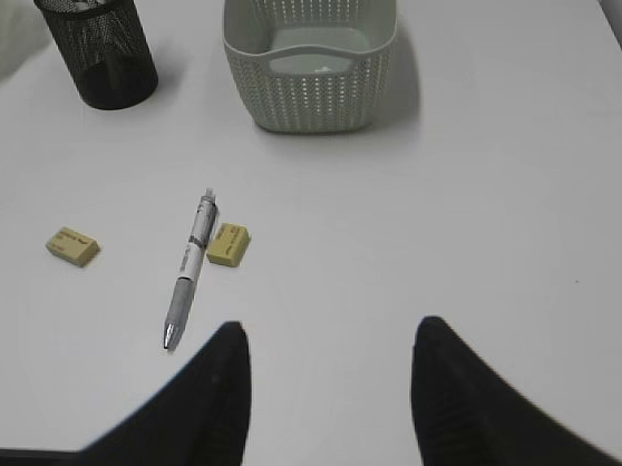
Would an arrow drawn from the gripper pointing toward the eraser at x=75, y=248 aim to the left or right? Left
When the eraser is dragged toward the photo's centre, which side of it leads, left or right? Right
